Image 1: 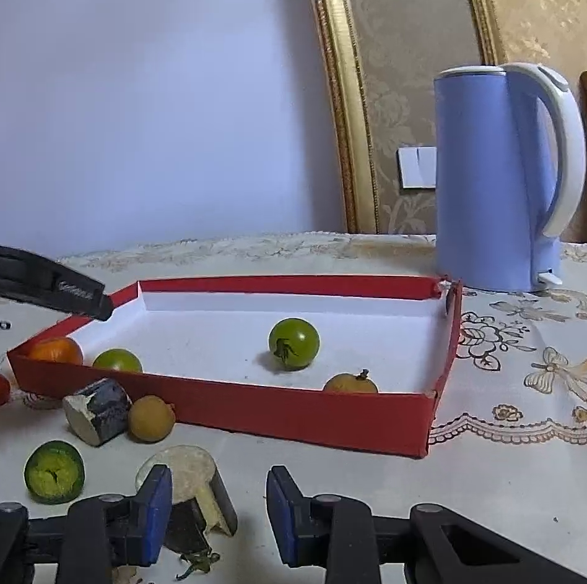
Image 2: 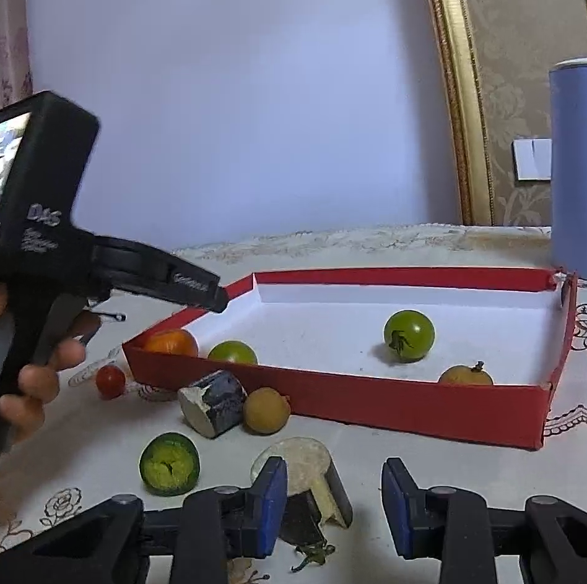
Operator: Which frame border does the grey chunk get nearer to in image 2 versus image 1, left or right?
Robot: right
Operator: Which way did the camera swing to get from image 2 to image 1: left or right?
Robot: right
